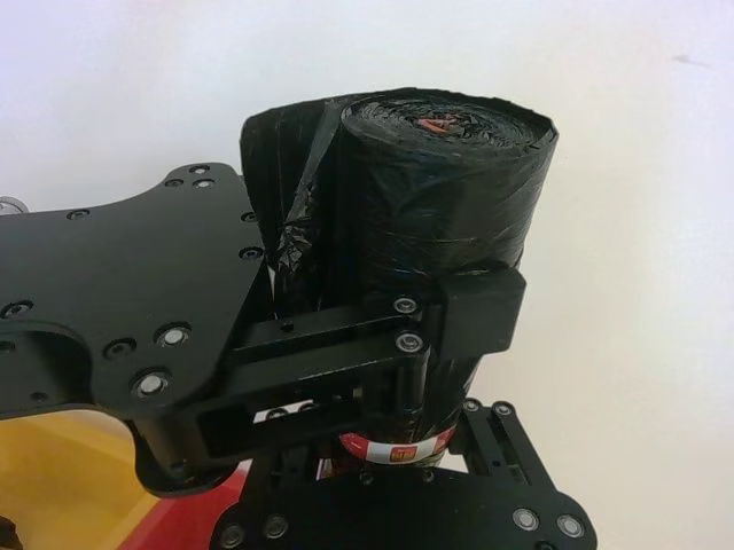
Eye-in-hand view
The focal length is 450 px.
- Say whether the surface at (318,281) sits closer to the lens than the surface at (591,213) does. True or false?
- true
- Does the camera see the surface at (535,352) at a greater distance than the surface at (647,159)? True or false?
- true
- depth of the surface at (208,446)
Give it in inches. No need to be exact. Use a full sentence.
- The surface at (208,446) has a depth from the camera of 3 inches.
- What is the true 3D distance from the surface at (591,213) to the surface at (271,343) (inches)? No need to be exact. Use a full sentence.
- The real-world distance between the surface at (591,213) and the surface at (271,343) is approximately 9 inches.
